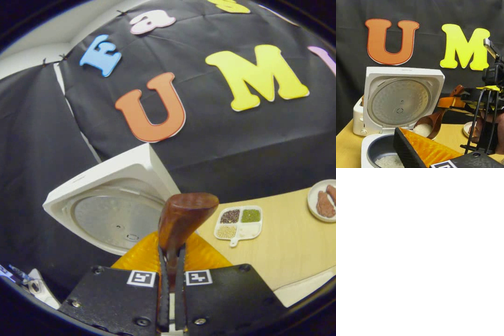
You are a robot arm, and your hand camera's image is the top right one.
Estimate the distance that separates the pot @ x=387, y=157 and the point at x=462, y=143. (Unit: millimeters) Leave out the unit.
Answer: 396
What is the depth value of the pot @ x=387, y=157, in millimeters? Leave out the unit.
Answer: 482
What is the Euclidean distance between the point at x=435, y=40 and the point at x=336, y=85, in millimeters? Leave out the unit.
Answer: 704
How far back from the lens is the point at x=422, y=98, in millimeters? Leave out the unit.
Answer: 472
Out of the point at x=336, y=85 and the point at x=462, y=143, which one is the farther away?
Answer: point at x=336, y=85
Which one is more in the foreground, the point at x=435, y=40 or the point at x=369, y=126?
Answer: point at x=369, y=126
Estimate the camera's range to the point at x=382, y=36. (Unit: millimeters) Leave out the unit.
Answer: 837
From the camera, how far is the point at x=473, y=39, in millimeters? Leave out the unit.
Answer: 906
